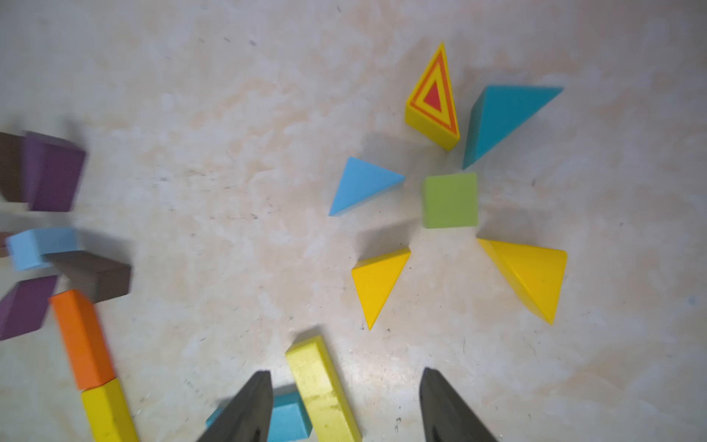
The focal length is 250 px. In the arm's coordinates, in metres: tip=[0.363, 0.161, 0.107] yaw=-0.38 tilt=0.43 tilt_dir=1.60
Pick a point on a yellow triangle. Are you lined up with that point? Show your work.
Yellow triangle: pixel (378, 284)
Spot straight below the gripper: (369, 309)
Gap right in the picture ≈ 0.007 m
Gap up in the picture ≈ 0.016 m
Picture right, in the arm's axes = (cos(yaw), sin(yaw)) = (cos(-0.38), sin(-0.38)) = (0.929, -0.371)
Picture up, in the arm's axes = (-sin(yaw), cos(yaw)) = (0.371, 0.929)
Move = gap right · picture right + gap up · picture up = 0.007 · (0.929, -0.371) + 0.016 · (0.371, 0.929) = (0.012, 0.012) m
New position = tip + move = (0.363, 0.161) + (0.012, 0.012) = (0.375, 0.173) m
Distance to move = √(0.012² + 0.012²) = 0.017 m
Lined up (within 0.02 m)? 0.017 < 0.02, so yes
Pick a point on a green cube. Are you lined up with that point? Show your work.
Green cube: pixel (450, 199)
Spot straight below the gripper: (369, 309)
Gap right in the picture ≈ 0.048 m
Gap up in the picture ≈ 0.066 m
Picture right, in the arm's axes = (cos(yaw), sin(yaw)) = (cos(-0.38), sin(-0.38)) = (0.929, -0.371)
Picture up, in the arm's axes = (-sin(yaw), cos(yaw)) = (0.371, 0.929)
Move = gap right · picture right + gap up · picture up = 0.048 · (0.929, -0.371) + 0.066 · (0.371, 0.929) = (0.069, 0.044) m
New position = tip + move = (0.363, 0.161) + (0.069, 0.044) = (0.432, 0.205) m
Distance to move = √(0.069² + 0.044²) = 0.082 m
Lined up (within 0.02 m)? 0.082 ≥ 0.02, so no
